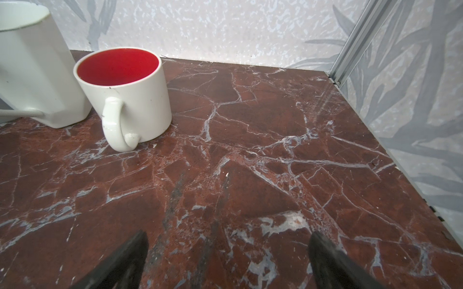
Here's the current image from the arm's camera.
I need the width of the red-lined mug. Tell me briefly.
Maybe 81 mm.
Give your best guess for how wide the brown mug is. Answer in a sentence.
The camera can't see the brown mug from here.
